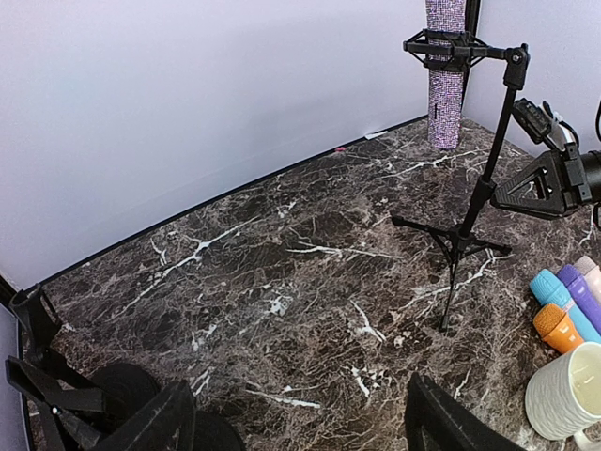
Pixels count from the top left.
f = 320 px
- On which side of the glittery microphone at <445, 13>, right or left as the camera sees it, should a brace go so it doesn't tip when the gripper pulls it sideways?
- Left.
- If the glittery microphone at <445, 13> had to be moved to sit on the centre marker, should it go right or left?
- Left.
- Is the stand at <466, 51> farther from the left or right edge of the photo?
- Left.
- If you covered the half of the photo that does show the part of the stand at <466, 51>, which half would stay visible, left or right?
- Left.
